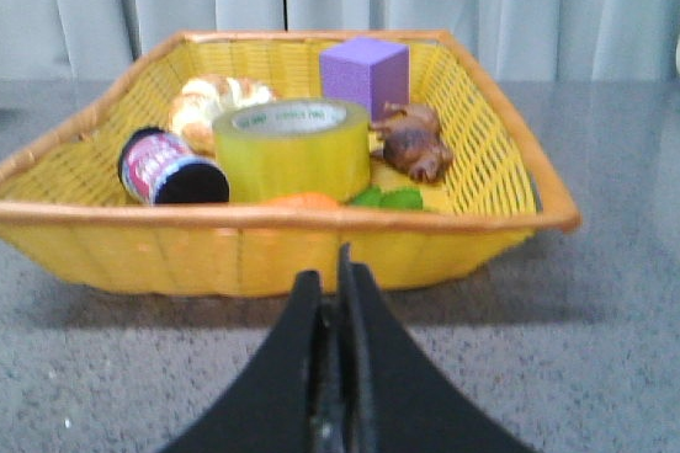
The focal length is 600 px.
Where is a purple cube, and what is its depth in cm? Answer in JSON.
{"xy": [366, 69], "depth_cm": 51.8}
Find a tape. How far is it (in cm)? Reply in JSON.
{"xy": [286, 147], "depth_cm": 37.9}
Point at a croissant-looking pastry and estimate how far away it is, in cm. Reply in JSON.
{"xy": [207, 95], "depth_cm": 50.7}
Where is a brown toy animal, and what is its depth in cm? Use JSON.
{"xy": [415, 149], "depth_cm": 44.1}
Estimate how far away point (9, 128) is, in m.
0.604
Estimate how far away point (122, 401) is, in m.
0.254
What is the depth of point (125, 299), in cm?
32.3
